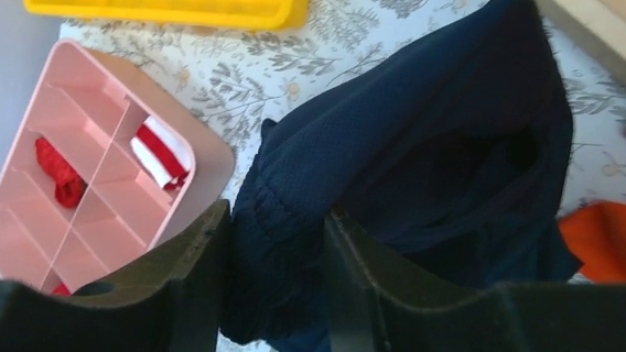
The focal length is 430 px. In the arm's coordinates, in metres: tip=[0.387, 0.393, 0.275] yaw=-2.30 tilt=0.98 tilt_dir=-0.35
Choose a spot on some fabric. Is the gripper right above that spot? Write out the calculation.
Fabric: at (419, 162)
Spot straight below the gripper: (275, 208)
Gap right in the picture ≈ 0.034 m
Gap up in the picture ≈ 0.016 m
Picture right, in the arm's axes = (cos(yaw), sin(yaw)) = (cos(-2.30), sin(-2.30)) = (-0.666, -0.746)
Picture up, in the arm's axes = (-sin(yaw), cos(yaw)) = (0.746, -0.666)
Move = gap right × picture right + gap up × picture up = 0.034 × (-0.666, -0.746) + 0.016 × (0.746, -0.666) = (-0.011, -0.036) m
Goal = tip + move = (0.387, 0.393) + (-0.011, -0.036) = (0.376, 0.357) m
Length of the move = √((-0.011)² + (-0.036)²) = 0.038 m
Lined up (within 0.02 m)? 0.038 ≥ 0.02, so no
